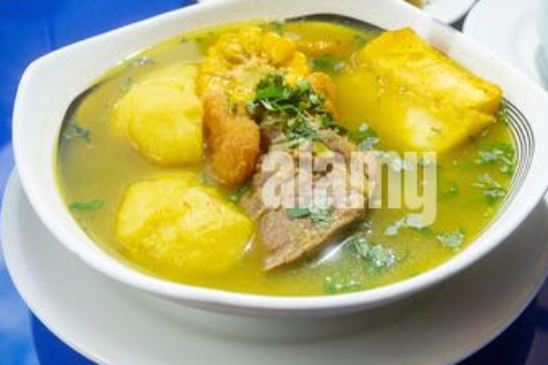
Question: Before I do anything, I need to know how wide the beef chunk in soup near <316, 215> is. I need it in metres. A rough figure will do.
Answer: Approximately 0.05 meters.

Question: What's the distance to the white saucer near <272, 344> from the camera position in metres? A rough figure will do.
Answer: Approximately 0.41 meters.

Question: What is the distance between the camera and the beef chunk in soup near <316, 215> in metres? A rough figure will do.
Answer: Approximately 0.44 meters.

